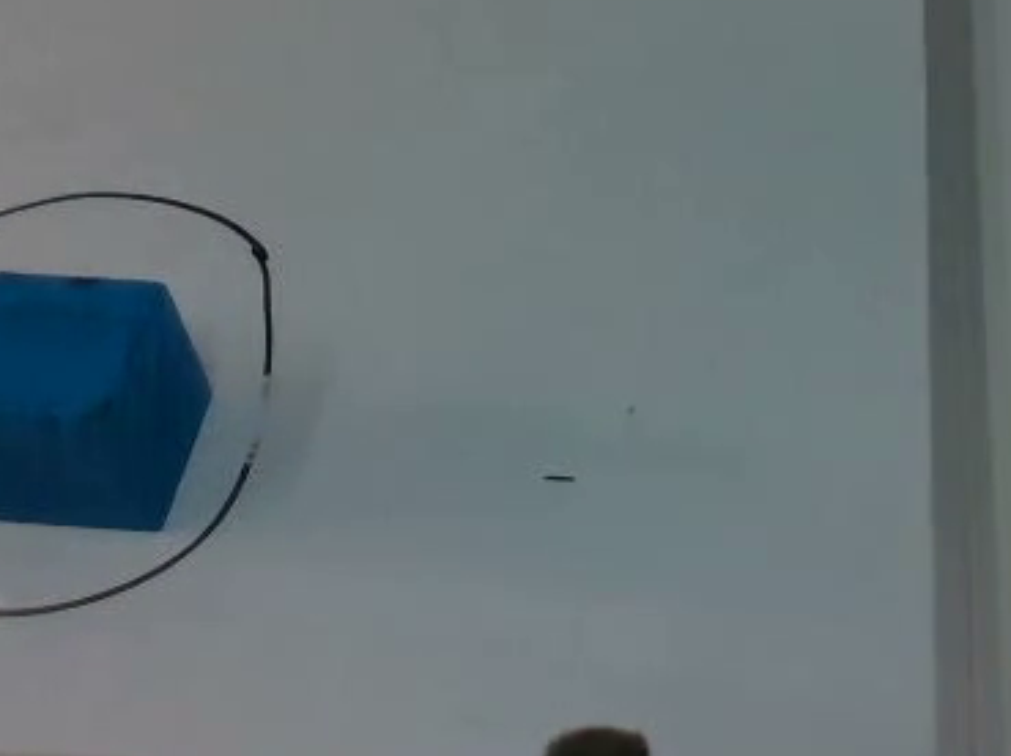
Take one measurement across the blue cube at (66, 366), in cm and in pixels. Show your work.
Actual size ≈ 6.7 cm
Edge pixels: (56, 525), (72, 279)
Size in the image = √((72 − 56)² + (525 − 279)²) = 247 px
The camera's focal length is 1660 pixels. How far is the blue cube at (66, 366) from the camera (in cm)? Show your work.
Depth = focal length × actual size / size in the image = 1660 × 6.7 / 247 = 45.0 cm
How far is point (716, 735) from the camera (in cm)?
41.3
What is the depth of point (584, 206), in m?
0.531
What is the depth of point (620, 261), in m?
0.516
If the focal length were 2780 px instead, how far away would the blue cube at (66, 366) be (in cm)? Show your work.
Depth = focal length × actual size / size in the image = 2780 × 6.7 / 247 = 75.4 cm
